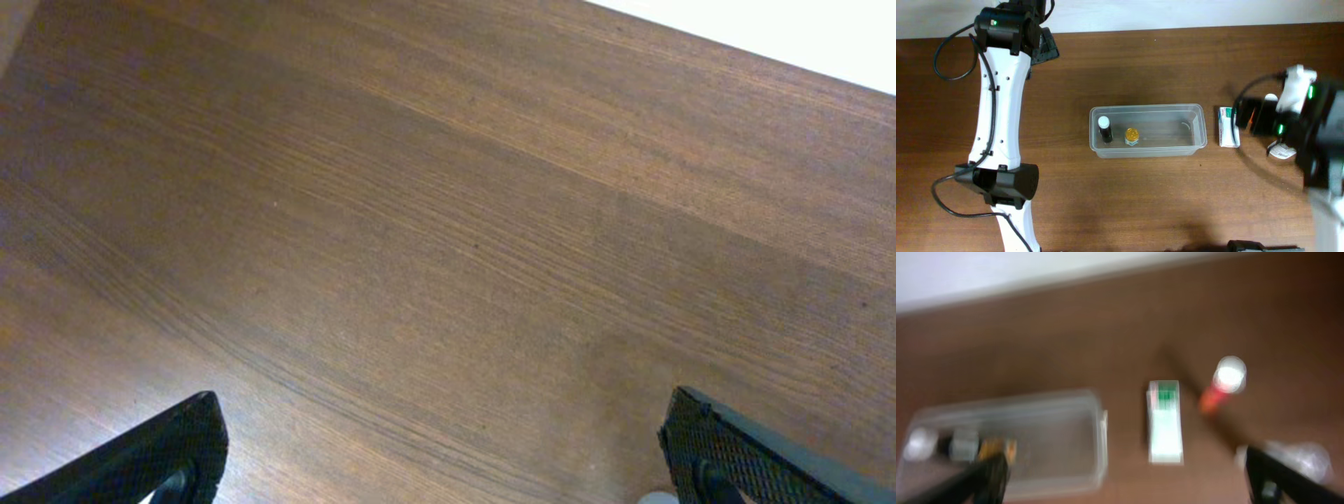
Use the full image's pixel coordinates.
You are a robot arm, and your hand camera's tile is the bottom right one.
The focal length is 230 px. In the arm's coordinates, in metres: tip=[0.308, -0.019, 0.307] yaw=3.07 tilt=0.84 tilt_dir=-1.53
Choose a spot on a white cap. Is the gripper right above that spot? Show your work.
White cap: pixel (1223, 383)
Spot straight below the gripper: (1142, 472)
Offset right in the picture ≈ 0.110 m
Offset up in the picture ≈ 0.101 m
Picture right, in the arm's axes = (cos(yaw), sin(yaw)) = (cos(3.07), sin(3.07)) = (-0.997, 0.072)
Picture up, in the arm's axes = (-sin(yaw), cos(yaw)) = (-0.072, -0.997)
Move = offset right * picture right + offset up * picture up = 0.110 * (-0.997, 0.072) + 0.101 * (-0.072, -0.997) = (-0.117, -0.093) m
New position = tip + move = (0.308, -0.019) + (-0.117, -0.093) = (0.191, -0.112) m
Distance to move = sqrt((-0.117)^2 + (-0.093)^2) = 0.149 m
Lined up (within 0.02 m)? 0.149 >= 0.02, so no
